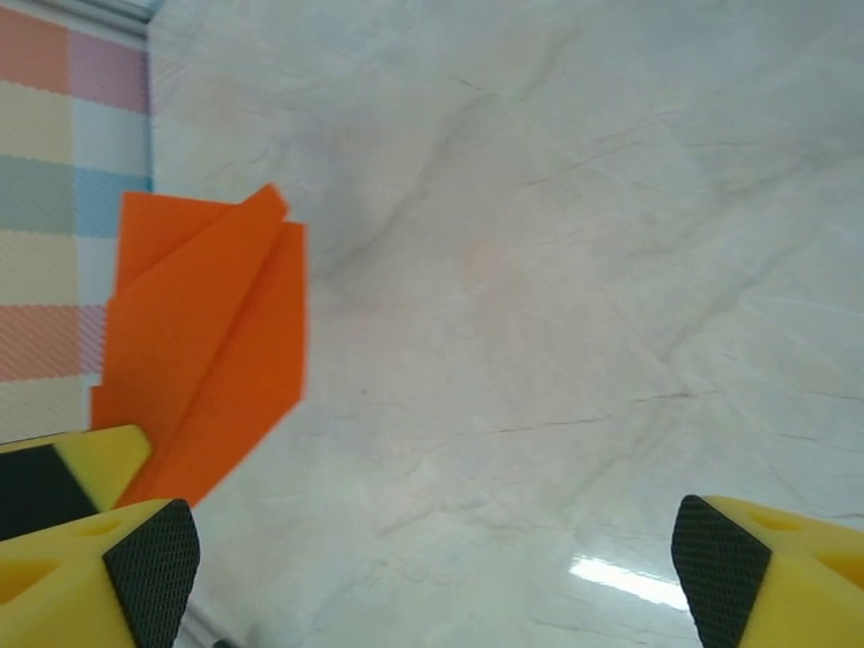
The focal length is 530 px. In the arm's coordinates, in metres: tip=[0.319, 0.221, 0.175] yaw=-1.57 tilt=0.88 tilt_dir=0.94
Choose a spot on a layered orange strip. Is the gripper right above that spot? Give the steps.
Layered orange strip: pixel (205, 320)
Spot straight below the gripper: (724, 414)
Offset right in the picture ≈ -0.190 m
Offset up in the picture ≈ 0.042 m
Picture right, in the arm's axes = (cos(yaw), sin(yaw)) = (cos(-1.57), sin(-1.57)) = (0.001, -1.000)
Picture up, in the arm's axes = (-sin(yaw), cos(yaw)) = (1.000, 0.001)
Move = offset right × picture right + offset up × picture up = -0.190 × (0.001, -1.000) + 0.042 × (1.000, 0.001) = (0.042, 0.190) m
Goal = tip + move = (0.319, 0.221) + (0.042, 0.190) = (0.361, 0.411) m
Length of the move = √(0.042² + 0.190²) = 0.195 m
Lined up (within 0.02 m)? 0.195 ≥ 0.02, so no
